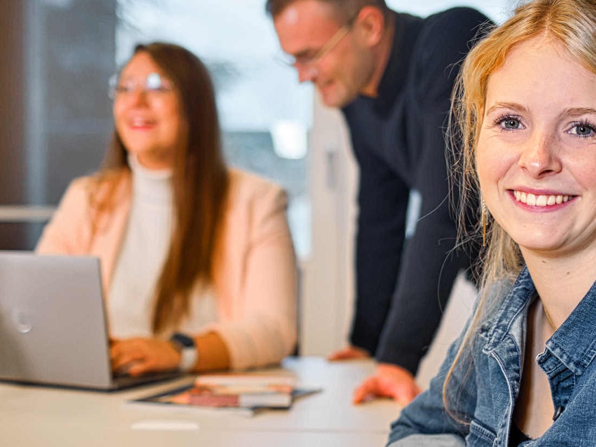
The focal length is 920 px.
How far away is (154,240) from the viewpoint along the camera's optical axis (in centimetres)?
213

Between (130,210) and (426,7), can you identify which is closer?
(130,210)

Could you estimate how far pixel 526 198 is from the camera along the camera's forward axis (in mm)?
807

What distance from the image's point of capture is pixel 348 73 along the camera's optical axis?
178 centimetres

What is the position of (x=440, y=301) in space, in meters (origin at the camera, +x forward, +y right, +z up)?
(1.42, 0.22, -0.12)

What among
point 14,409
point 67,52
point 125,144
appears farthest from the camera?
point 67,52

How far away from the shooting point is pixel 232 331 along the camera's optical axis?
1.68 metres

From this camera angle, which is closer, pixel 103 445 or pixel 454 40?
pixel 103 445

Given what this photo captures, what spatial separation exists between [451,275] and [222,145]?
0.83 metres

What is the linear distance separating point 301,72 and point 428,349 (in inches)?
25.7

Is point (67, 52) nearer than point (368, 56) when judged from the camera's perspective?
No

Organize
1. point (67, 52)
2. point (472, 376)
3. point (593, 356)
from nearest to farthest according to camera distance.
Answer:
1. point (593, 356)
2. point (472, 376)
3. point (67, 52)

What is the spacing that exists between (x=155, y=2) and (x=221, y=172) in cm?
114

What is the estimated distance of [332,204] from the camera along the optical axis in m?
3.00

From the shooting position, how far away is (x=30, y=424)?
119cm

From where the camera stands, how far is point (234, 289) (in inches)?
78.1

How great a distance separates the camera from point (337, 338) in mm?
3017

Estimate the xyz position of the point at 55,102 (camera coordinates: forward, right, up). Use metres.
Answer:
(2.94, -0.78, 0.39)

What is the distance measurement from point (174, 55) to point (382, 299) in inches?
28.1

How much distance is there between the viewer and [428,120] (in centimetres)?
152

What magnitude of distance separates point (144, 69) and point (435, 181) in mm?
840

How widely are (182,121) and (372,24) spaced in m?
0.52

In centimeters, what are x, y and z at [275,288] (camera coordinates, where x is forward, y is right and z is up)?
(188, -5, -13)
